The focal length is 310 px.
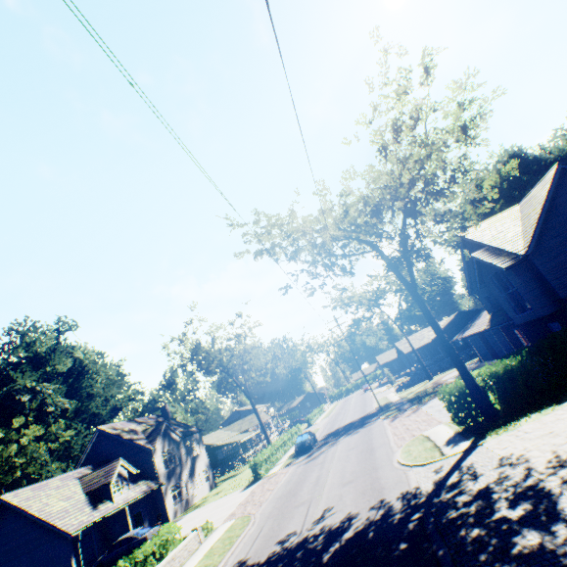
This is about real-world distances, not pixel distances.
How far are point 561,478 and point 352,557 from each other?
638 centimetres

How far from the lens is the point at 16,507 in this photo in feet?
76.3

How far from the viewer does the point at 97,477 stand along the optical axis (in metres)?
27.4

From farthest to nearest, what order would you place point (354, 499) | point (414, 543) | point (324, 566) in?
point (354, 499) → point (324, 566) → point (414, 543)

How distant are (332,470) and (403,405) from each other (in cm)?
1401

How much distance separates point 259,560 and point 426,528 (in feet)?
23.7

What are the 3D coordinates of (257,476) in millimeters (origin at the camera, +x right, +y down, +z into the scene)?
(-2454, 18419, 29956)

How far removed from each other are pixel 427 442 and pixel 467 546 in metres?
9.80

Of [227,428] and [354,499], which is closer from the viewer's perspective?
[354,499]

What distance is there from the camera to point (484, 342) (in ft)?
108

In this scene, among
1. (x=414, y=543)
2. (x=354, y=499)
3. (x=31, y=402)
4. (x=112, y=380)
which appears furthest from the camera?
(x=112, y=380)

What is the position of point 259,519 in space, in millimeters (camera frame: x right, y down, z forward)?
(-1342, 13337, 17725)

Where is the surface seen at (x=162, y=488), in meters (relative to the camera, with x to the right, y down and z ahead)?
(-11.96, 20.30, 31.38)

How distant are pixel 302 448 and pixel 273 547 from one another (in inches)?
790

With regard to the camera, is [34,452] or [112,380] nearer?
[34,452]

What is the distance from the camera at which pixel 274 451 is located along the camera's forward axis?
3526 centimetres

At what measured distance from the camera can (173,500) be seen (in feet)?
106

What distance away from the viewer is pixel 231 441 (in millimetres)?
52565

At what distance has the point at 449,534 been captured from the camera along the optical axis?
8237 mm

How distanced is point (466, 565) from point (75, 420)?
2616 inches

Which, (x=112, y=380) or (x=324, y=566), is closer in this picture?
(x=324, y=566)

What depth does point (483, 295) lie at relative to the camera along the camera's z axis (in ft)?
92.3

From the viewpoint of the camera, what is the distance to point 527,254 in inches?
768
